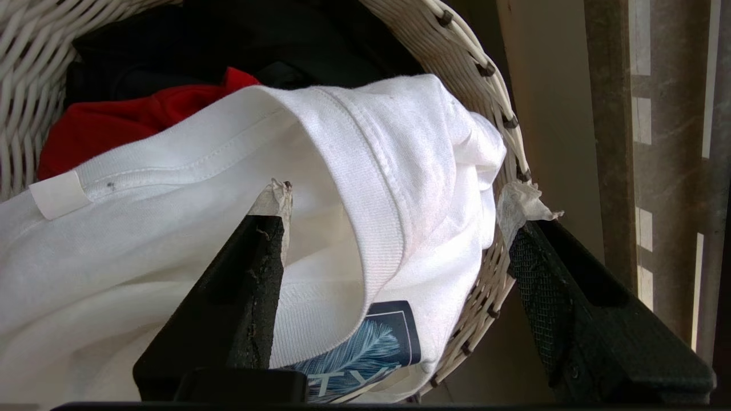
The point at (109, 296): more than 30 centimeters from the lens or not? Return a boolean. False
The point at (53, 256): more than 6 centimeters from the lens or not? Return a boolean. True
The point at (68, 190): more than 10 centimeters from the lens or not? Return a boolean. True
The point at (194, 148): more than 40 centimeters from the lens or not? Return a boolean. False
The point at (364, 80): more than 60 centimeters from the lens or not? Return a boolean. False
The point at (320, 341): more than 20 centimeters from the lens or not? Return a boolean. False
